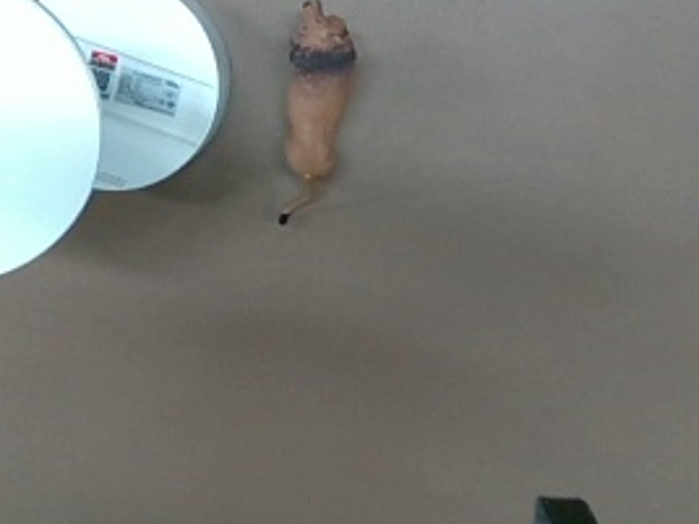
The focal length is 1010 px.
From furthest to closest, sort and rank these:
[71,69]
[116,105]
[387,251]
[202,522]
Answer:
[202,522]
[387,251]
[116,105]
[71,69]

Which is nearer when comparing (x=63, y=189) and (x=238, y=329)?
(x=63, y=189)

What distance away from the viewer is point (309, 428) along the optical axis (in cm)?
61.1

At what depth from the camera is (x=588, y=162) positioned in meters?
0.56

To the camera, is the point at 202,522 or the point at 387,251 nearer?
the point at 387,251

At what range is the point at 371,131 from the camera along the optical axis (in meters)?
0.56

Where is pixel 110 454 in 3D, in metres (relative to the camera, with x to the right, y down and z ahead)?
(-0.145, 0.115, 0.621)

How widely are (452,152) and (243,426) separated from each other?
0.20m

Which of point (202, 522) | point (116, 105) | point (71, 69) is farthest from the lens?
point (202, 522)

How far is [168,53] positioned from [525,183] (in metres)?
0.21

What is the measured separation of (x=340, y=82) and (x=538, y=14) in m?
0.12

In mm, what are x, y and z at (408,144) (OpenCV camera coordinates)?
(32, -66, 564)

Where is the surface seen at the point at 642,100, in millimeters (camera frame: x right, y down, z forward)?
(160, -89, 552)

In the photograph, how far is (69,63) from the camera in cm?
34.5

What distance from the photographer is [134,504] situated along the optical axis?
629mm

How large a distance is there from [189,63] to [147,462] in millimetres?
247

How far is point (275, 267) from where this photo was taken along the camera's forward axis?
23.09 inches

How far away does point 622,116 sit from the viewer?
0.56 m

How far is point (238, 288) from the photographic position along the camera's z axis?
1.938 feet

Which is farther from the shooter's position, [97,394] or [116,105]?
[97,394]

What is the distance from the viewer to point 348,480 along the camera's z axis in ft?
2.03

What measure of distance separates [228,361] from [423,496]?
0.14 m

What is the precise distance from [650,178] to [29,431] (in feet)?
1.29
